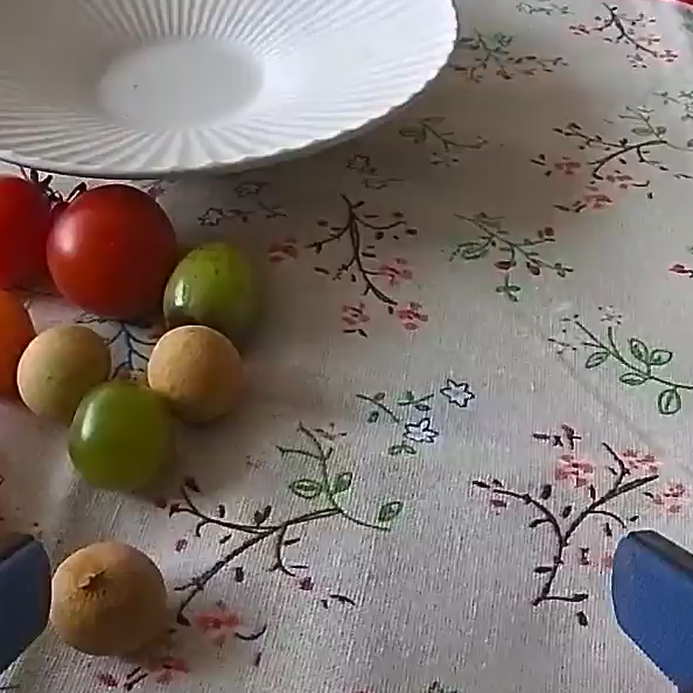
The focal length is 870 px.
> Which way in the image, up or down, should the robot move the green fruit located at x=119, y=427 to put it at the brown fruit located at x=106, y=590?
down
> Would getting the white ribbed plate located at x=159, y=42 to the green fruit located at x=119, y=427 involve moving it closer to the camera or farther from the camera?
closer
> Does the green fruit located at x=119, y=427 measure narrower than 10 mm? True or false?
false
